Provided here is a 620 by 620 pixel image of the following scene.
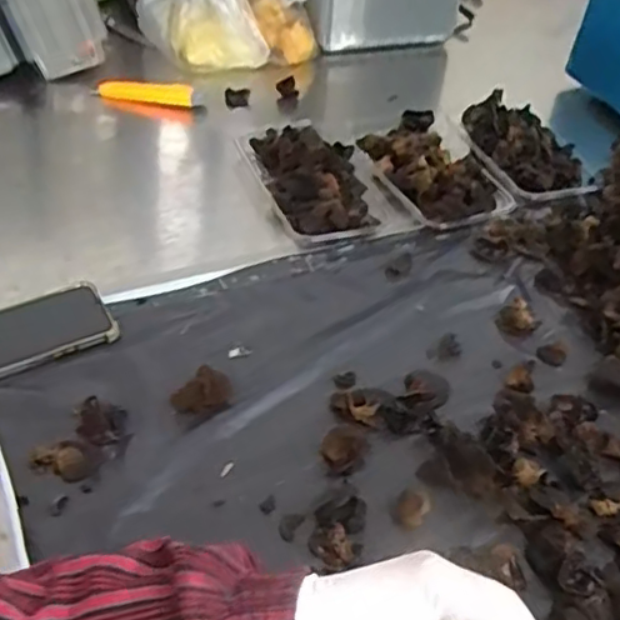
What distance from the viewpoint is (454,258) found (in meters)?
0.81

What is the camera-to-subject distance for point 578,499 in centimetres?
57.3

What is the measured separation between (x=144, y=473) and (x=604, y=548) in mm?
376

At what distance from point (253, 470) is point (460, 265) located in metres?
0.36

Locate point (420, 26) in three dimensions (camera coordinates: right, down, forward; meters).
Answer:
(0.177, -0.442, 1.194)

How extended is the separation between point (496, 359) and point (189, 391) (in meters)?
0.30

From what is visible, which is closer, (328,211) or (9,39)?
(328,211)

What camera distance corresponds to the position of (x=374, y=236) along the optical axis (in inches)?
32.30

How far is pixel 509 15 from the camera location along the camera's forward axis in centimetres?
135.5

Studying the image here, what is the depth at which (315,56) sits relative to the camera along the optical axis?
1.15 m

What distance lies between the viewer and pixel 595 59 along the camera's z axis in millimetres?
1106

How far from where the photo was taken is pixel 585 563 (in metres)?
0.53

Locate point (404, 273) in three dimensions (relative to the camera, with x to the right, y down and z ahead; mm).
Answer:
(103, -38, 789)

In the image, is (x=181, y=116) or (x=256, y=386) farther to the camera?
(x=181, y=116)

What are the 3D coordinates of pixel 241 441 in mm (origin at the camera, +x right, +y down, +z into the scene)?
(-58, 113, 601)

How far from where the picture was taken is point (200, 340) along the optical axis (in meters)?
0.69

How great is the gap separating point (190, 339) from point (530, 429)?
32.4 cm

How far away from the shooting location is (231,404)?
0.62 metres

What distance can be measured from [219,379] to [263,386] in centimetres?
4.9

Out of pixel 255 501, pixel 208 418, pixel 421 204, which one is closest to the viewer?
pixel 255 501

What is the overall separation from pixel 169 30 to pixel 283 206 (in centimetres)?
43.4

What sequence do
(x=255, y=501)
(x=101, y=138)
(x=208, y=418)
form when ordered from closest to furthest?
(x=255, y=501) → (x=208, y=418) → (x=101, y=138)
